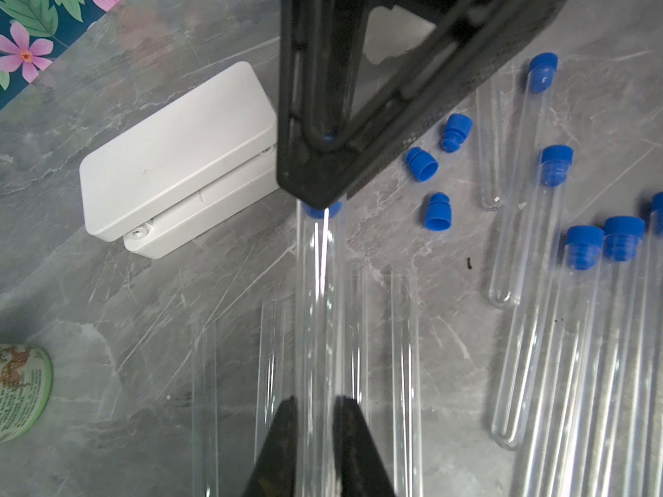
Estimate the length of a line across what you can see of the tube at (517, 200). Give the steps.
Physical size ≈ 16.1 cm
Edge pixels: (501, 308), (541, 53)
Size in the image = √((541 − 501)² + (308 − 53)²) = 258 px
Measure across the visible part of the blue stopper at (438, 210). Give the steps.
Physical size ≈ 2.2 cm
Edge pixels: (438, 192), (438, 230)
Size in the image = 230 − 192 = 38 px
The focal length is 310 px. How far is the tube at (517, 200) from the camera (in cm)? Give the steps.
Depth = focal length × physical size / size in the image = 310 × 16.1 / 258 = 19.3 cm
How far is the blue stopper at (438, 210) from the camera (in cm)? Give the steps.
Depth = focal length × physical size / size in the image = 310 × 2.2 / 38 = 17.9 cm
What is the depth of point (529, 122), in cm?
20.4
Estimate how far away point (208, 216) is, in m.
0.227
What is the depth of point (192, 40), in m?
0.317
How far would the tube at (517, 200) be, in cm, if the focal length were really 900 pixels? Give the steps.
Depth = focal length × physical size / size in the image = 900 × 16.1 / 258 = 56.2 cm
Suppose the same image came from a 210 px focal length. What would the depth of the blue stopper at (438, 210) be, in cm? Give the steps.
Depth = focal length × physical size / size in the image = 210 × 2.2 / 38 = 12.2 cm
